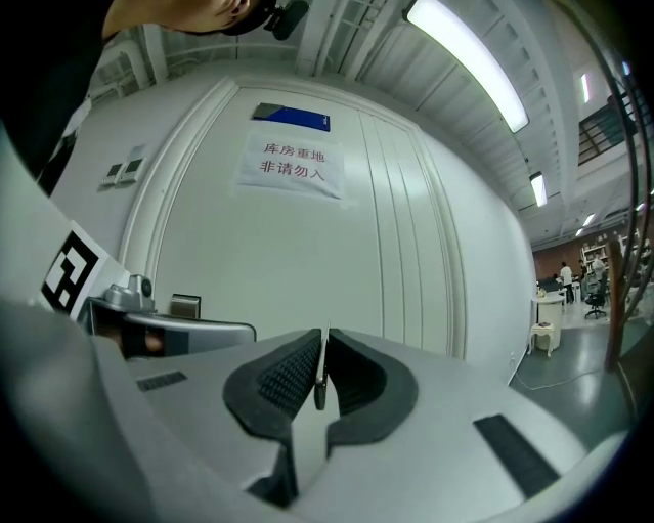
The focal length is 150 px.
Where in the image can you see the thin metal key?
(319,380)

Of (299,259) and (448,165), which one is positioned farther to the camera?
(448,165)

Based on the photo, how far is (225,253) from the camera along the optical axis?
0.306m

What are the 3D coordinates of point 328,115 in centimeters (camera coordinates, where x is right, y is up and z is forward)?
(0.3, 60.2, 48.9)

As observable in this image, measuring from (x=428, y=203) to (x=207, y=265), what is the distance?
2.515 ft

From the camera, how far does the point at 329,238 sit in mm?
386

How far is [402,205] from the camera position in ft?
1.617

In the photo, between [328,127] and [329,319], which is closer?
[329,319]

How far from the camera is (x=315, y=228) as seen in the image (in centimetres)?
38.0

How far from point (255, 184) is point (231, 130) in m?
0.255

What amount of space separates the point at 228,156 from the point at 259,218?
0.755 ft

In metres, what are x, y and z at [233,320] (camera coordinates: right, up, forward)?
(-0.193, -0.124, 0.284)

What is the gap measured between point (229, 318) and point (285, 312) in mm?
118

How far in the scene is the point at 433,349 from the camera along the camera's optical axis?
418 mm

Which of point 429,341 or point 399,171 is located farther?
point 399,171

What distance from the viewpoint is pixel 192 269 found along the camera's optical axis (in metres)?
0.276

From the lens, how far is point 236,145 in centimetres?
35.5

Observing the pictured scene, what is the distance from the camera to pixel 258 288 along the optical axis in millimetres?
315
